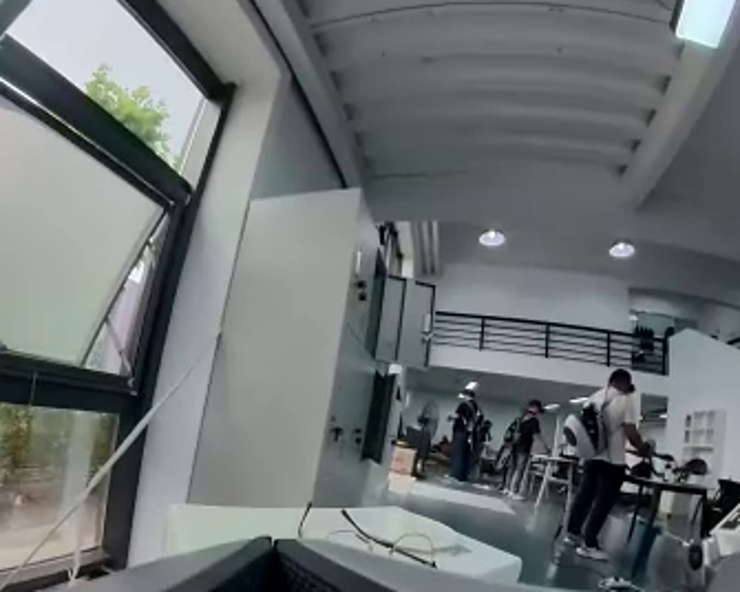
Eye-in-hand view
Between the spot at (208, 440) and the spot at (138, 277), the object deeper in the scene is the spot at (138, 277).
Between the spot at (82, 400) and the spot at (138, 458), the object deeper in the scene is the spot at (138, 458).
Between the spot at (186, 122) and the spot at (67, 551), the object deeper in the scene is the spot at (186, 122).
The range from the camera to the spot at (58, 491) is 0.683 m.
